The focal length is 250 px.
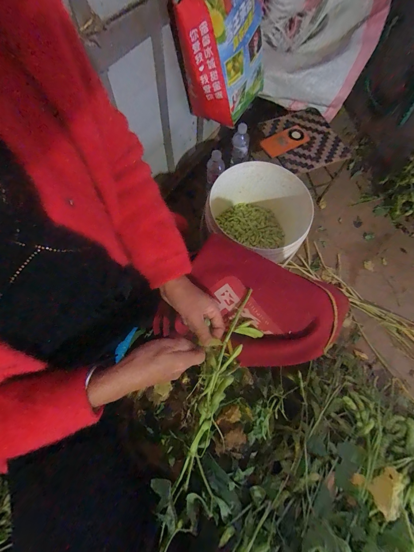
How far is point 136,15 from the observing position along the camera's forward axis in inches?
18.19

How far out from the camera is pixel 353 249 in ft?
3.093

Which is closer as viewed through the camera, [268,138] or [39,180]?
[39,180]

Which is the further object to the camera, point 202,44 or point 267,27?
point 267,27

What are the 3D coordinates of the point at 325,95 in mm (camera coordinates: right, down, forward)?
(375, -568, 799)

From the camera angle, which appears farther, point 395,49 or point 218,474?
point 395,49

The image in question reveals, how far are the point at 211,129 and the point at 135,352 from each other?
34.49 inches

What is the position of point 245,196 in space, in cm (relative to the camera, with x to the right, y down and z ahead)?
(11.8, -24.7, 78.5)

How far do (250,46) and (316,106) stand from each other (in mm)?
332

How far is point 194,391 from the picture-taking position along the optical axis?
0.488 m

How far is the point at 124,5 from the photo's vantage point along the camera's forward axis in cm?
44.2

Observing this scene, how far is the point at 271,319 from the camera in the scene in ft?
1.263

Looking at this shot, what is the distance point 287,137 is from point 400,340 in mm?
749

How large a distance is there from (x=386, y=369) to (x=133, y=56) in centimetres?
107.2

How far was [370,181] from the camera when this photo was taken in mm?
1022

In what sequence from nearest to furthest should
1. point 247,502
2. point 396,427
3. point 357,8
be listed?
point 247,502 → point 396,427 → point 357,8

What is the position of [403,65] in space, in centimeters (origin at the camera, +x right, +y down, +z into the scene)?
(67.4, -72.4, 87.0)

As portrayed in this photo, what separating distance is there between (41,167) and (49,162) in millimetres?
11

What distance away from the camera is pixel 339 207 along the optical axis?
999 mm

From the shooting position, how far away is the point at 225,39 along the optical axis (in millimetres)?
556

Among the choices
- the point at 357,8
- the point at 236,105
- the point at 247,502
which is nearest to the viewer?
the point at 247,502

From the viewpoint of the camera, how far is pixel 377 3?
29.03 inches

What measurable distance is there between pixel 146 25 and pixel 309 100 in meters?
0.546
